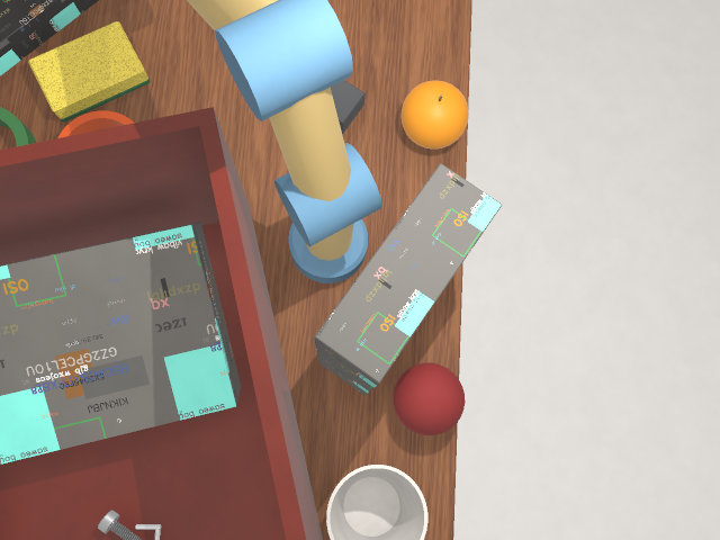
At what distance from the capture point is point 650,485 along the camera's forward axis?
1.540m

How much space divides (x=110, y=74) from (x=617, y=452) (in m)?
1.362

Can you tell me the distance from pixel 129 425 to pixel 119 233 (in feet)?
0.614

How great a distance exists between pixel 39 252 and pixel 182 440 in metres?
0.227

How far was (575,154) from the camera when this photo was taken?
67.53 inches

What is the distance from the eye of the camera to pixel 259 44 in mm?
387

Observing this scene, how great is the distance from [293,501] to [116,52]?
50.7 cm

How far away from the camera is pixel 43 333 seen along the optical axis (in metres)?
0.562

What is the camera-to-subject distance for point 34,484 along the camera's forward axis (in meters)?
0.624

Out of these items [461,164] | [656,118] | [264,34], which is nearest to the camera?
[264,34]

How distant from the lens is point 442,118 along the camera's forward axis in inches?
26.07

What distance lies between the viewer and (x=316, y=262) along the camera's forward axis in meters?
0.650

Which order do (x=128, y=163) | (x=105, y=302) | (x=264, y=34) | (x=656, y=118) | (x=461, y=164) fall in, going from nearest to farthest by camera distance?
(x=264, y=34) < (x=128, y=163) < (x=105, y=302) < (x=461, y=164) < (x=656, y=118)

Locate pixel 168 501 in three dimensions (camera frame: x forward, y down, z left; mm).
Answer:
(626, 215, 179)

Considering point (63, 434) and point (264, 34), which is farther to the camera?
point (63, 434)

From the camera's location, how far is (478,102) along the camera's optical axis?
1.736 meters

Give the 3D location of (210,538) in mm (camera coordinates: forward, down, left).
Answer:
(620, 248, 138)

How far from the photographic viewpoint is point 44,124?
27.81 inches

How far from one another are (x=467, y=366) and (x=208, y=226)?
1.021m

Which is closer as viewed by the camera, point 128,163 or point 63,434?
point 128,163

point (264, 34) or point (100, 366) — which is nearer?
point (264, 34)

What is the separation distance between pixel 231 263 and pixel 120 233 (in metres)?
0.244

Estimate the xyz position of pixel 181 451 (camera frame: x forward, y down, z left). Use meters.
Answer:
(0.636, 0.172, 0.169)
